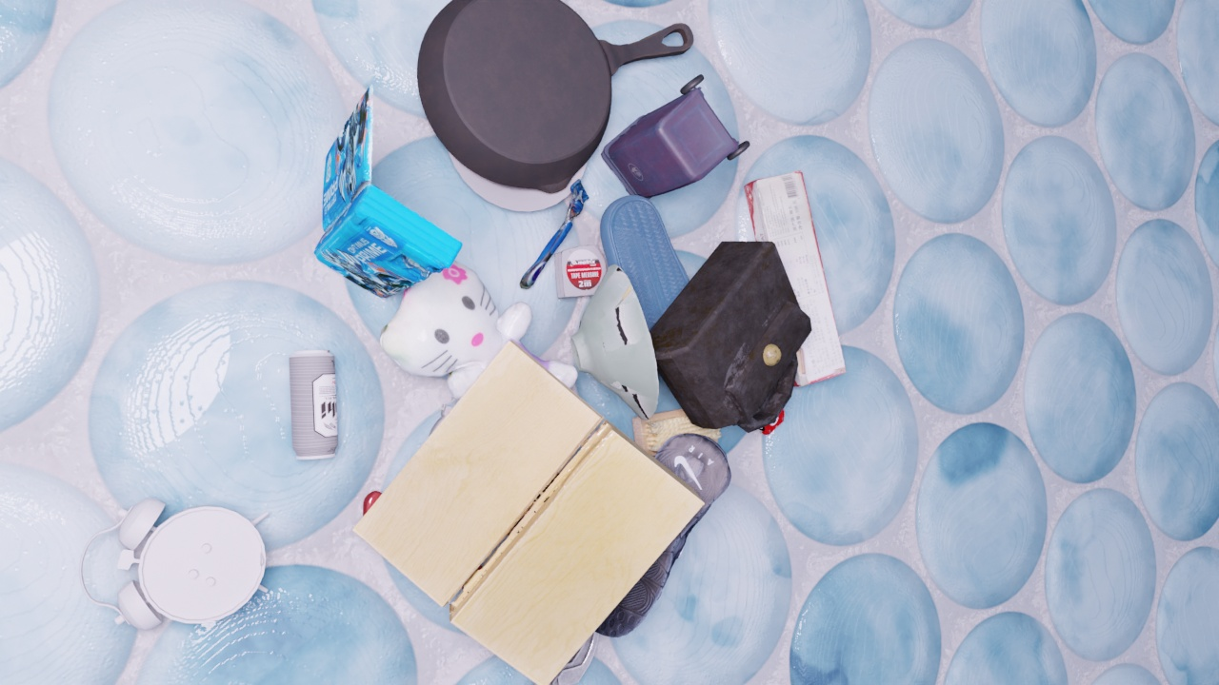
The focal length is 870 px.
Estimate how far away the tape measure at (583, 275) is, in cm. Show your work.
Edge pixels: (581, 245), (581, 297)
Actual size across the view ≈ 6.1 cm
Apparent size = 297 − 245 = 52 px
Distance = focal length × actual size / apparent size = 870 × 6.1 / 52 = 102.1 cm
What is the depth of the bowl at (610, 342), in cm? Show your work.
Edge pixels: (607, 267), (644, 419)
Actual size across the view ≈ 17.1 cm
Apparent size = √((644 − 607)² + (419 − 267)²) = 156 px
Distance = focal length × actual size / apparent size = 870 × 17.1 / 156 = 95.4 cm
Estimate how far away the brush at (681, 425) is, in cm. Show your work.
Edge pixels: (637, 445), (719, 430)
Actual size across the view ≈ 10.1 cm
Apparent size = √((719 − 637)² + (445 − 430)²) = 83 px
Distance = focal length × actual size / apparent size = 870 × 10.1 / 83 = 105.9 cm
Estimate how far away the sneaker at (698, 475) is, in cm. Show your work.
Edge pixels: (694, 433), (627, 634)
Actual size across the view ≈ 24.2 cm
Apparent size = √((694 − 627)² + (634 − 433)²) = 212 px
Distance = focal length × actual size / apparent size = 870 × 24.2 / 212 = 99.3 cm
